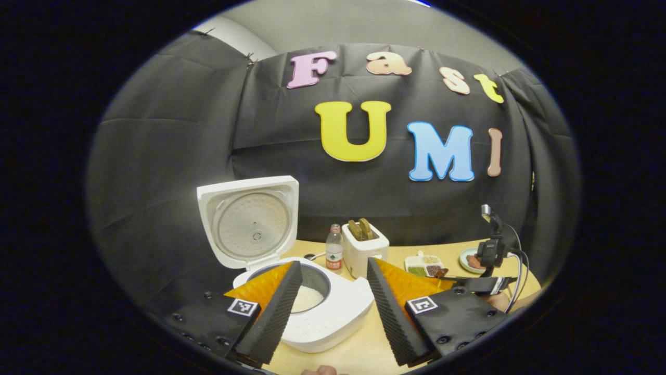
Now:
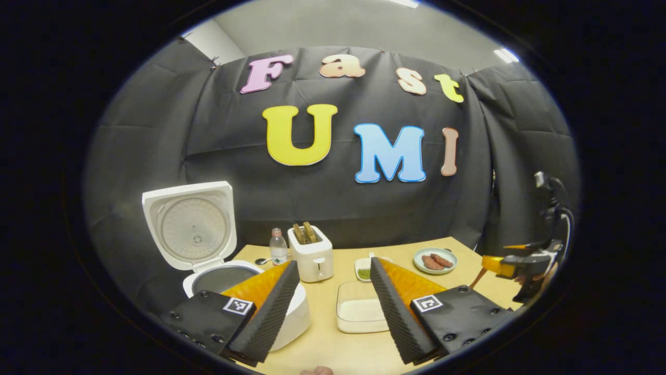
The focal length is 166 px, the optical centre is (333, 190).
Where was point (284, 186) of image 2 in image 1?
[339, 182]
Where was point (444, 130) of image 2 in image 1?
[490, 130]
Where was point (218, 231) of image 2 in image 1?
[278, 227]
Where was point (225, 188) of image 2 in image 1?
[291, 183]
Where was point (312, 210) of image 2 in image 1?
[367, 207]
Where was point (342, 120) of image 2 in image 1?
[395, 117]
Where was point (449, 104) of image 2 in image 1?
[491, 105]
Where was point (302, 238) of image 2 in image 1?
[359, 235]
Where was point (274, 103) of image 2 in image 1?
[326, 98]
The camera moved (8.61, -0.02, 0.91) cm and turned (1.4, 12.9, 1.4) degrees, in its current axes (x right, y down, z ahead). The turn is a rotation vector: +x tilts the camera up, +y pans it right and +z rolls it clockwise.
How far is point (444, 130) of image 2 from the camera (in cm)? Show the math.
Match in image 1: (490, 130)
Lens distortion: too large to triangulate
Depth ≈ 71.7 cm
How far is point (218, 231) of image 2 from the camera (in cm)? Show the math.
Match in image 1: (278, 227)
Lens distortion: too large to triangulate
Depth ≈ 37.7 cm
